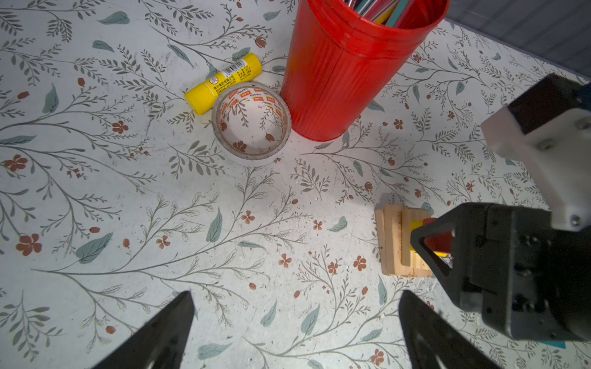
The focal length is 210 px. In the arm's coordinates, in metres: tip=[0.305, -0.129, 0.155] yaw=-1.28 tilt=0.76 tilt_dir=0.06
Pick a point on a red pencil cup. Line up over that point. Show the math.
Red pencil cup: pixel (345, 73)
Where the gripper would land: (266, 270)
Gap right in the image: about 0.048 m
Gap up in the image: about 0.150 m
Image right, in the arm's axes = (cos(yaw), sin(yaw)) = (cos(-1.28), sin(-1.28)) = (0.287, -0.958)
Image up, in the arm's axes = (-sin(yaw), cos(yaw)) = (0.958, 0.287)
Move = gap right * image right + gap up * image up = 0.048 * (0.287, -0.958) + 0.150 * (0.958, 0.287) = (0.157, -0.003) m
New position = tip + move = (0.305, -0.129) + (0.157, -0.003) = (0.462, -0.132) m
Distance to move = sqrt(0.157^2 + (-0.003)^2) = 0.157 m
Lined up before the move (within 0.02 m)? 0.157 >= 0.02, so no
